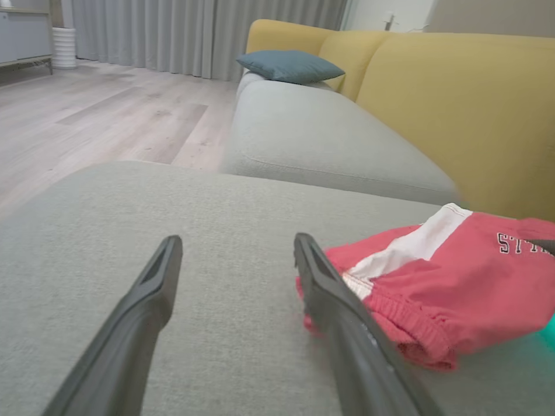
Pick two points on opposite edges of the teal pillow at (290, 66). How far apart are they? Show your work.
Real size ≈ 64.2 cm
Edge pixels: (237, 58), (342, 74)
Apparent size = √((342 − 237)² + (74 − 58)²) = 106 px
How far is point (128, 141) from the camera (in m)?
1.47
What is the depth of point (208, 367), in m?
0.19
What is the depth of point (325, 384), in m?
0.19
